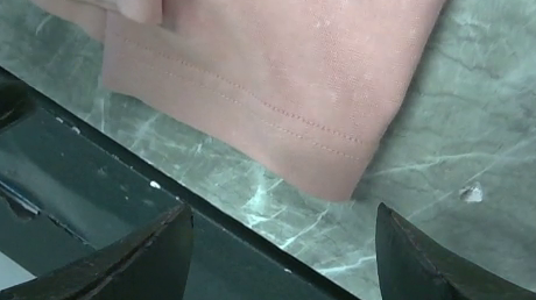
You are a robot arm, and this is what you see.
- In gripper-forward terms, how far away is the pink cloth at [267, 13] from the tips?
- 7.2cm more.
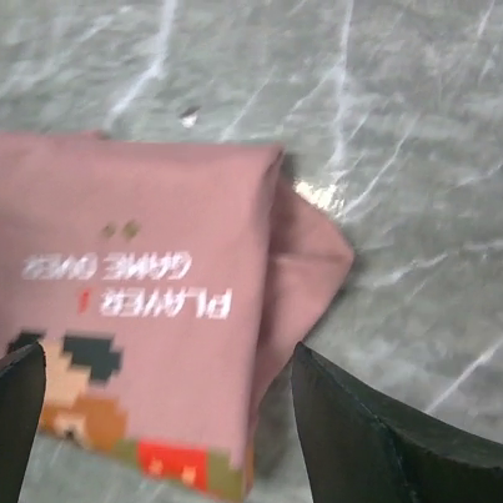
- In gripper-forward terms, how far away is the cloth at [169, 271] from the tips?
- 10.4cm more.
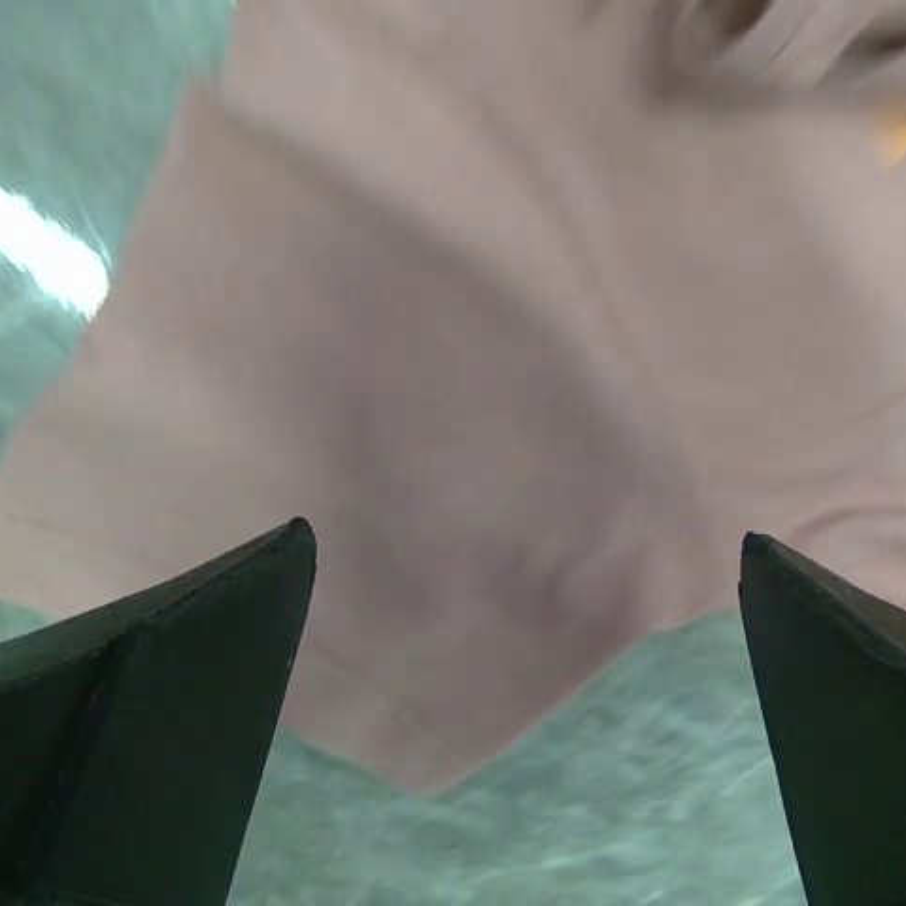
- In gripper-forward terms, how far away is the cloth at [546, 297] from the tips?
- 8.2cm more.
